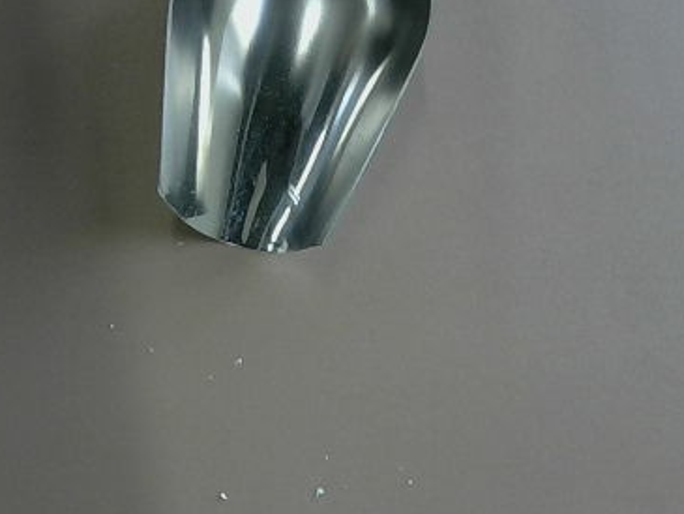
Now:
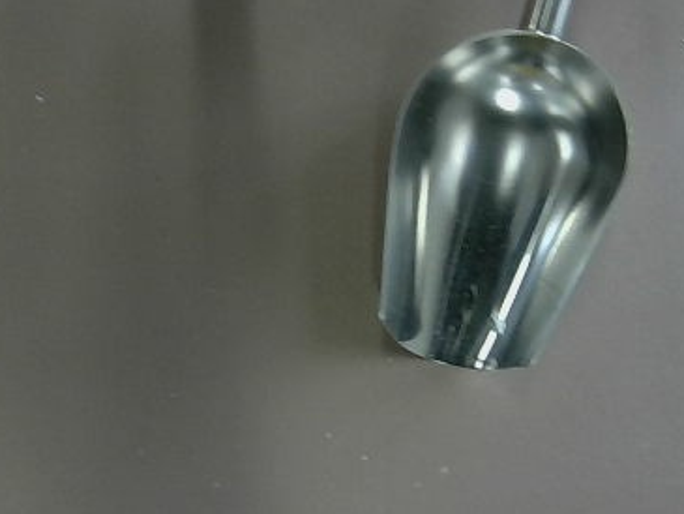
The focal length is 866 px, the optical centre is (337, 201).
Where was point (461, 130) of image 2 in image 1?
out of view
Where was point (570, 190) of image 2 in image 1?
[371, 49]
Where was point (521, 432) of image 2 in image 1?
[325, 320]
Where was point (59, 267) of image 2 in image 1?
out of view
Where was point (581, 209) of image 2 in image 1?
[383, 70]
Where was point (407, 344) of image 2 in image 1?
[192, 222]
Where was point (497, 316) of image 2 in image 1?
[293, 191]
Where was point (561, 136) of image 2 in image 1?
out of view
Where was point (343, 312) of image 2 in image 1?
[131, 190]
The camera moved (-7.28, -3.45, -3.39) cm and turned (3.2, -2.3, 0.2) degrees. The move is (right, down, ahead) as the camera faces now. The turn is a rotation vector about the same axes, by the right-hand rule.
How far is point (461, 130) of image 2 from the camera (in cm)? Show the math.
Match in image 1: out of view, so can't triangulate
Estimated depth ≈ 36.5 cm
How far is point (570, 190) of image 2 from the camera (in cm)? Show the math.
Match in image 1: (371, 49)
Lens distortion: small
Corrected for the turn = (371, 49) rotated by (-3.2, 2.3, -0.2) degrees = (405, 98)
Shift in x = 405 − 570 = -165 px
Pixels from centre = 405 − 337 = 68 px
Depth = (focal length × move right − pixels from centre × move ahead) ÷ shift = (866 × (-7.28) − 68 × (-3.39)) ÷ (-165) = (-6304.48 − (-230.52)) ÷ (-165) = -6073.96 ÷ (-165) = 36.8 cm
